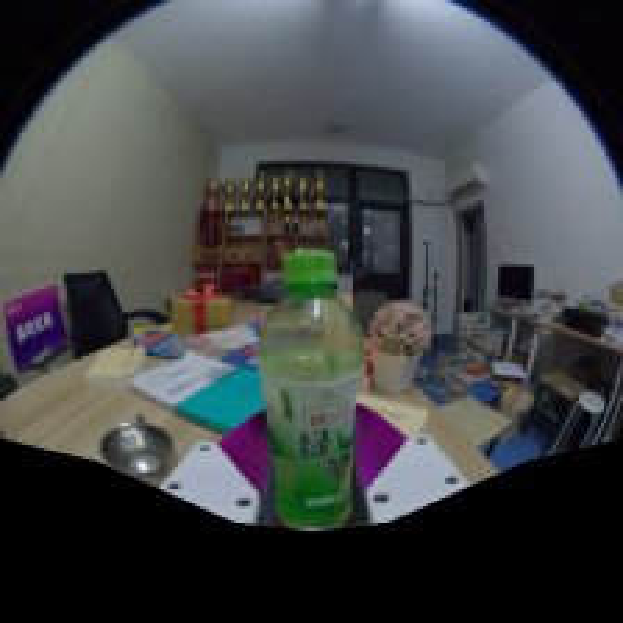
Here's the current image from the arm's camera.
Using depth, how far is the bottle at (312, 390) from the teal book at (223, 399) in inches? Digits only. 11.6
Is the gap between the camera and the orange box at (201, 312) smaller than 20 inches? Write 1 for yes and 0 for no. 0
What's the distance from my viewpoint to the small metal bowl at (134, 443) in inches? Digits only. 6.1
closer to camera: the teal book at (223, 399) or the bottle at (312, 390)? bottle
What's the distance from my viewpoint to the surface at (204, 301) in inches? Digits only. 28.1
